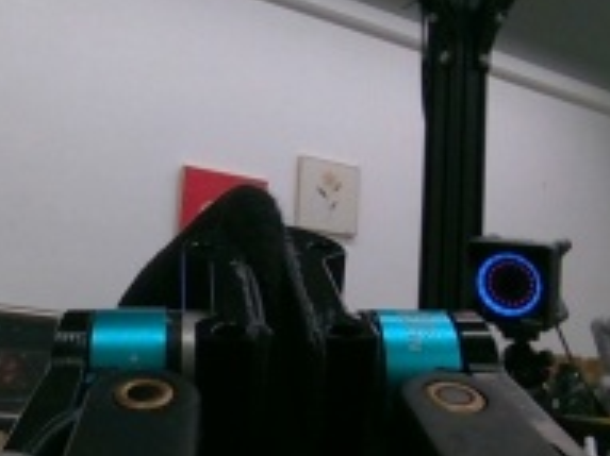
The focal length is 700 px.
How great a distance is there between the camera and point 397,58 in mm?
4323

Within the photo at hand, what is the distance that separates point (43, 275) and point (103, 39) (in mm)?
1194

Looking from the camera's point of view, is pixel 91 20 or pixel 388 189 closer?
pixel 91 20

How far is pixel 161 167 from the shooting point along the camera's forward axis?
133.78 inches

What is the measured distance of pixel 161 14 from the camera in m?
3.501

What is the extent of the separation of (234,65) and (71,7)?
894 millimetres

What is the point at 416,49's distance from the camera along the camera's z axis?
4.428 metres

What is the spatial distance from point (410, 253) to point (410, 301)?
0.917ft

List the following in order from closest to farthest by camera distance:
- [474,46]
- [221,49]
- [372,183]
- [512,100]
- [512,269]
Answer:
[512,269] < [474,46] < [221,49] < [372,183] < [512,100]

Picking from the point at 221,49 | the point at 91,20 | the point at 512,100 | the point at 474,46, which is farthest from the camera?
the point at 512,100

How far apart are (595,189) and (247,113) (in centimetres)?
269.1

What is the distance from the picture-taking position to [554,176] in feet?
16.122

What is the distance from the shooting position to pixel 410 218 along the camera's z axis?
4.222 m

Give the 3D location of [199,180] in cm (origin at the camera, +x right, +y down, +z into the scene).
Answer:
(-54.0, -24.2, 349.0)

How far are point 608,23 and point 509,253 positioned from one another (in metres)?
4.945

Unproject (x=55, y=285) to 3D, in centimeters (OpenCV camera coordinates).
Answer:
(-113.1, 26.0, 301.7)

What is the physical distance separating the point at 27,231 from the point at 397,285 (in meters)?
2.115

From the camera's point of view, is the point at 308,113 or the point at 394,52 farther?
the point at 394,52

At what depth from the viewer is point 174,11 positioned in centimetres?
354.3

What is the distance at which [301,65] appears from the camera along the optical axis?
394.0cm

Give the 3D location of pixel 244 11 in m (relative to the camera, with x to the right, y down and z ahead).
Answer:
(-0.338, -1.168, 3.779)

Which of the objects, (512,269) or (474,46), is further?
(474,46)

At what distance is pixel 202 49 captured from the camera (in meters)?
3.609
